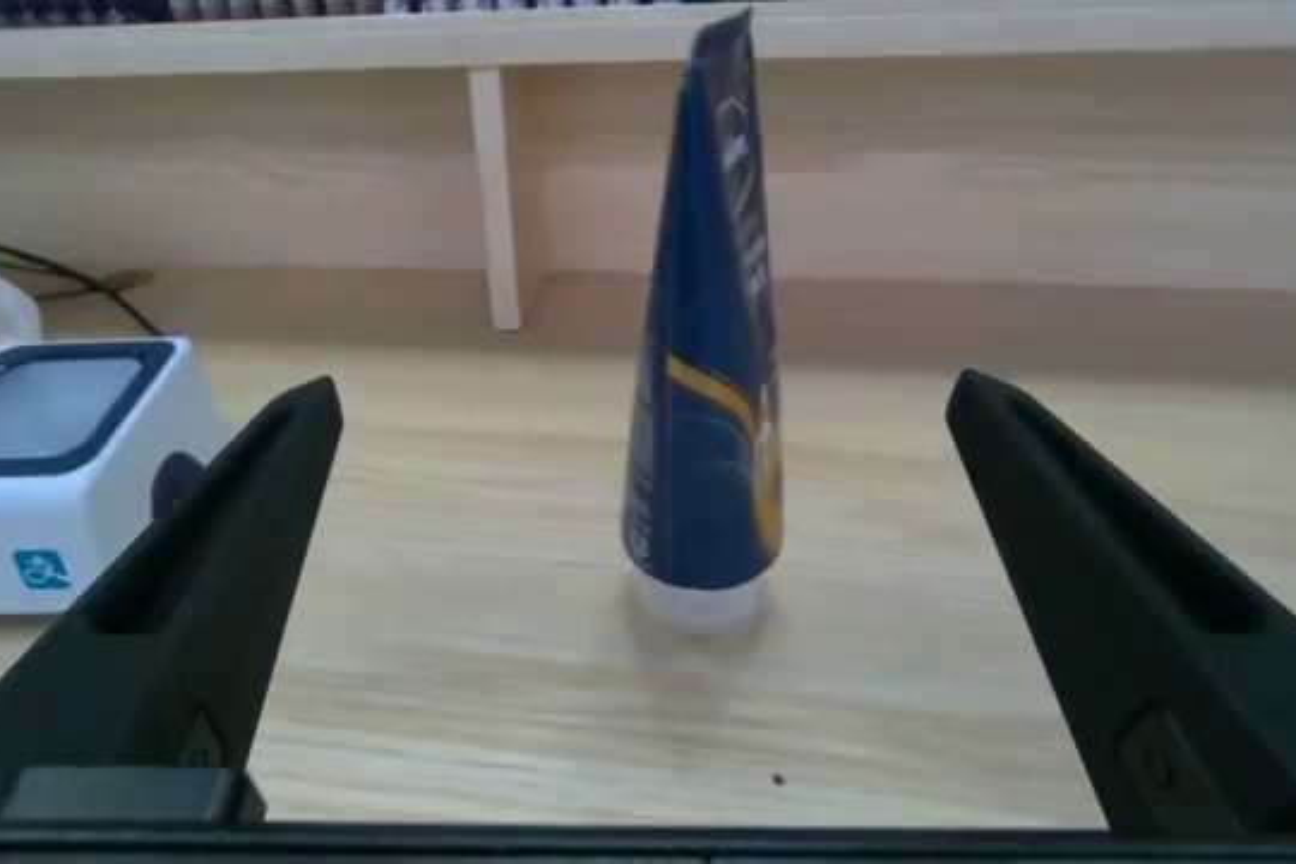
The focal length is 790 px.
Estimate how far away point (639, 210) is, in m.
0.567
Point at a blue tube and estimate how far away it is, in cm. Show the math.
Pixel: (704, 445)
Edge pixels: (646, 320), (774, 320)
Span in pixels = 774 - 646 = 128 px
Real span ≈ 3.4 cm
Distance from the camera = focal length * real span / span in pixels = 790 * 3.4 / 128 = 21.0 cm
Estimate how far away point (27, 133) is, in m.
0.633
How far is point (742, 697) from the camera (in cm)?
27.0
